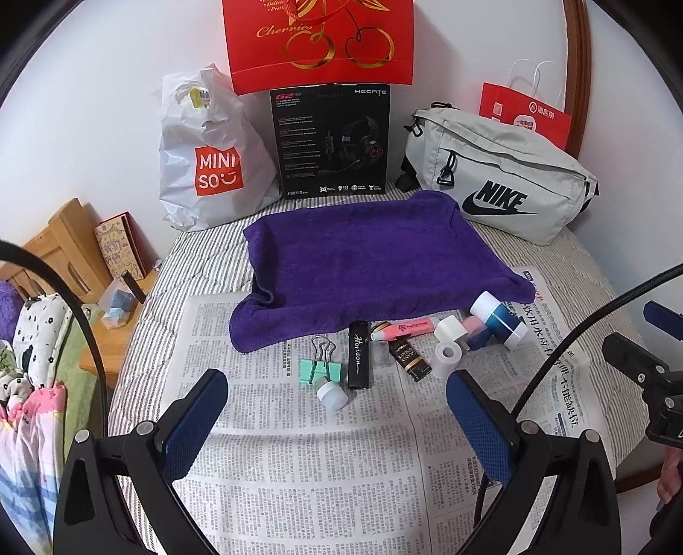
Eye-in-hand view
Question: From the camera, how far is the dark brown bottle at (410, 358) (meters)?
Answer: Approximately 0.261 m.

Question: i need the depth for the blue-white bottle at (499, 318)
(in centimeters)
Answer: Approximately 26.2 cm.

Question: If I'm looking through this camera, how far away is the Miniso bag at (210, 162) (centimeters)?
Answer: Approximately 35.5 cm.

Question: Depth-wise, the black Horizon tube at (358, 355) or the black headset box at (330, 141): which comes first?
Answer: The black Horizon tube.

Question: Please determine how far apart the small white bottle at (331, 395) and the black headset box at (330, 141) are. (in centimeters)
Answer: Approximately 42.1 cm.

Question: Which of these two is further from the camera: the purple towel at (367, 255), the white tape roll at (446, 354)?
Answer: The purple towel.

